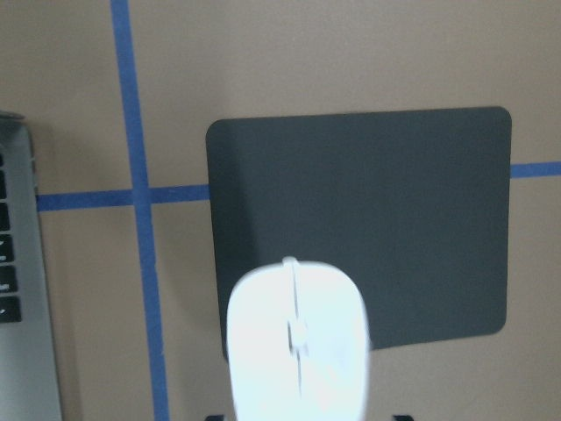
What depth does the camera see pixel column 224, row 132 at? 0.246 meters.
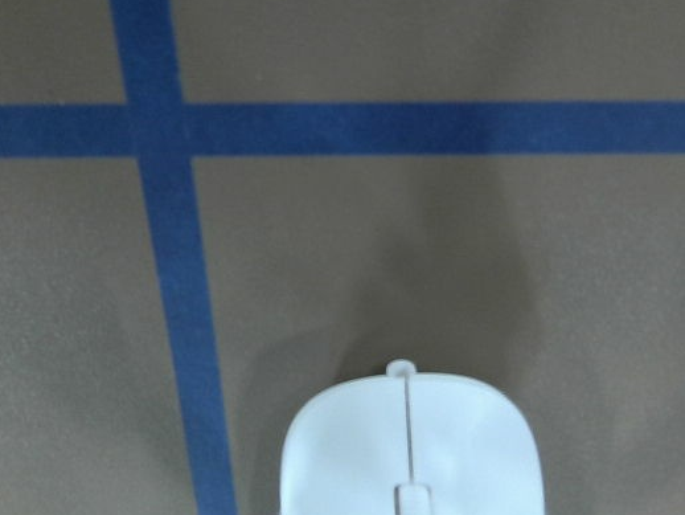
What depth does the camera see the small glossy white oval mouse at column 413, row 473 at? 0.125 meters.
